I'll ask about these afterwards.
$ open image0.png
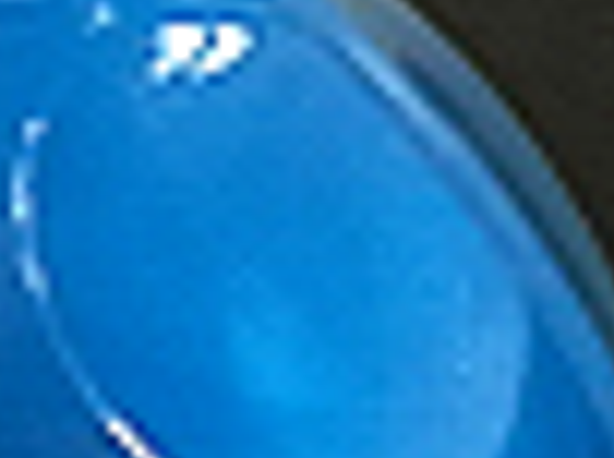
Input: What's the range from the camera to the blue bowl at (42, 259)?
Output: 19.8 cm, roughly.
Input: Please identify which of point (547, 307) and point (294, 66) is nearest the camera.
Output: Point (547, 307) sits closer.
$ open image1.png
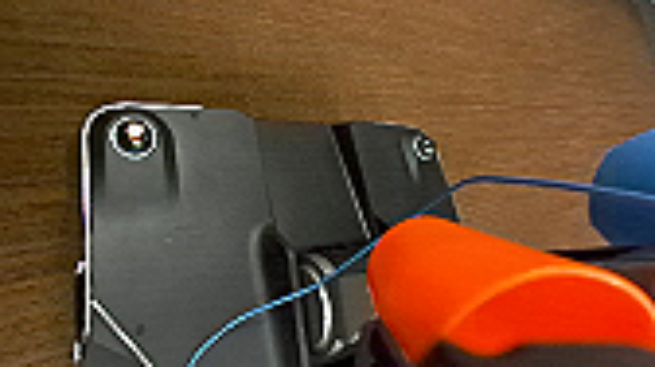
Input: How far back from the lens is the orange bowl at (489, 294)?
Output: Looks like 10.3 cm.
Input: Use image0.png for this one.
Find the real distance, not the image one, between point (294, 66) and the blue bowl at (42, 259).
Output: roughly 6.3 cm
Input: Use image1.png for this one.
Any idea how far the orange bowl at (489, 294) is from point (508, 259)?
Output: Somewhere around 1.7 cm.
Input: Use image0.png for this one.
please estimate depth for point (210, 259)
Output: 18.4 cm.
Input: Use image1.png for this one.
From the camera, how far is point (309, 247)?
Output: 56.1 cm or so.
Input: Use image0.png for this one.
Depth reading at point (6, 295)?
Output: It's roughly 19.9 cm from the lens.
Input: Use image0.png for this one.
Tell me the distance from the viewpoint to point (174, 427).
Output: Roughly 19.7 cm.
